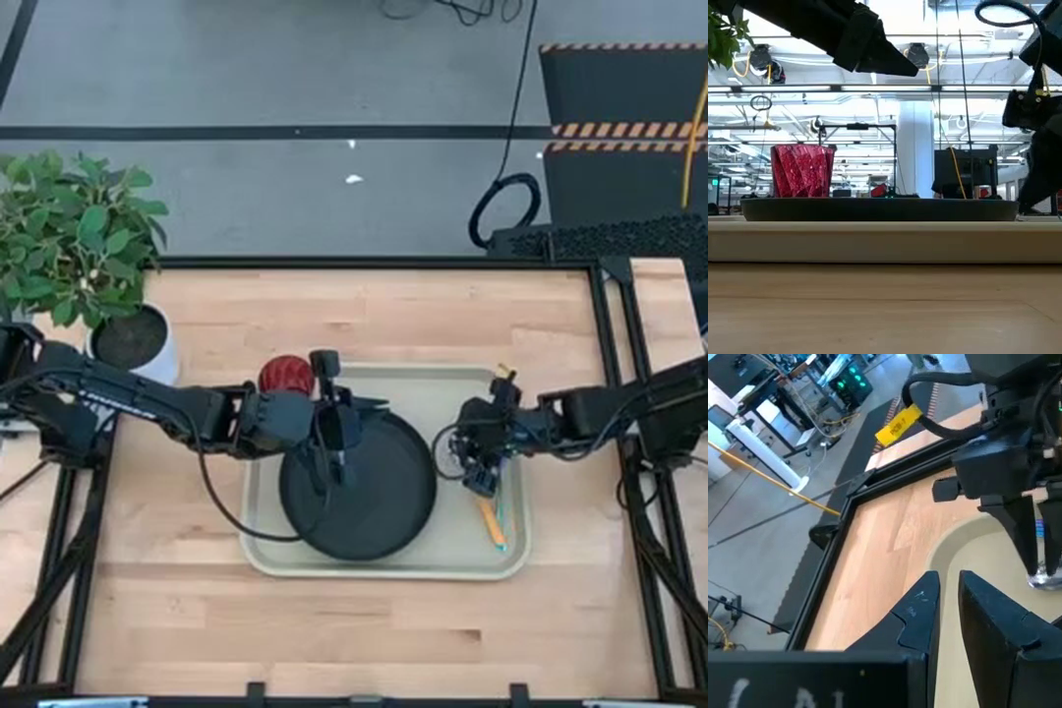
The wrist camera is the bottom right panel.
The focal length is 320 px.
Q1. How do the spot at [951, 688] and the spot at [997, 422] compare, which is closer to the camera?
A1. the spot at [997, 422]

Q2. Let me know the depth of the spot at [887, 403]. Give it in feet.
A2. about 13.7 feet

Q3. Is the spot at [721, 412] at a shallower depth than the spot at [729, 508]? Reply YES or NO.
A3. YES

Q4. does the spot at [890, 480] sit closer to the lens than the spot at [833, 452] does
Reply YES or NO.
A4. YES

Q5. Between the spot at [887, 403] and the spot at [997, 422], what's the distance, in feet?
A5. about 13.9 feet

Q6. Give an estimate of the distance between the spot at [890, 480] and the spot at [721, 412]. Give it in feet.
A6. about 14.7 feet

